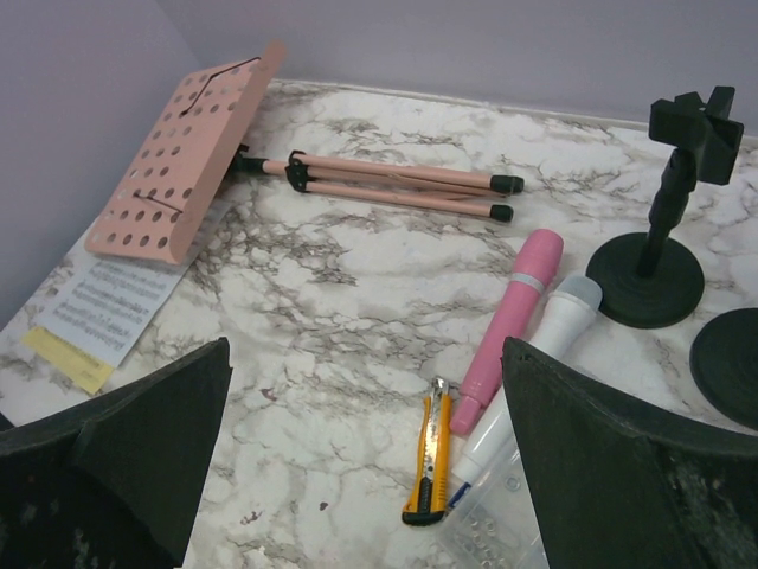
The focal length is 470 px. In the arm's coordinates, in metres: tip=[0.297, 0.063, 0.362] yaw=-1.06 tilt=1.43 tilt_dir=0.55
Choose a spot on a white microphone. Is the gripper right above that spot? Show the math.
White microphone: pixel (572, 307)
Where the gripper would land: (476, 488)
Error right in the picture ≈ 0.111 m
Error up in the picture ≈ 0.157 m
Picture right, in the arm's axes = (cos(yaw), sin(yaw)) = (cos(-1.06), sin(-1.06)) = (0.489, -0.872)
Picture up, in the arm's axes = (-sin(yaw), cos(yaw)) = (0.872, 0.489)
Move = error right × picture right + error up × picture up = 0.111 × (0.489, -0.872) + 0.157 × (0.872, 0.489) = (0.191, -0.020) m
New position = tip + move = (0.297, 0.063) + (0.191, -0.020) = (0.488, 0.043) m
Length of the move = √(0.191² + (-0.020)²) = 0.192 m
Lined up (within 0.02 m)? 0.192 ≥ 0.02, so no
